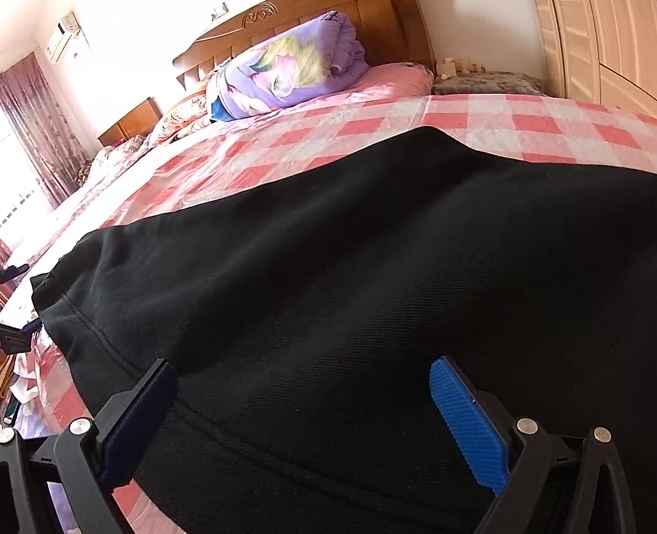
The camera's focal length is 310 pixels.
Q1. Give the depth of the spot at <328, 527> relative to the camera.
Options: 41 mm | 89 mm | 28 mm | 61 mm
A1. 89 mm

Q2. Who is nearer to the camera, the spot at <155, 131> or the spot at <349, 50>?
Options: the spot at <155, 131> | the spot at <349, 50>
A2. the spot at <349, 50>

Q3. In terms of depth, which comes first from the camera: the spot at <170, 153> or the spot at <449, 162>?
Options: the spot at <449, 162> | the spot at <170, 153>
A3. the spot at <449, 162>

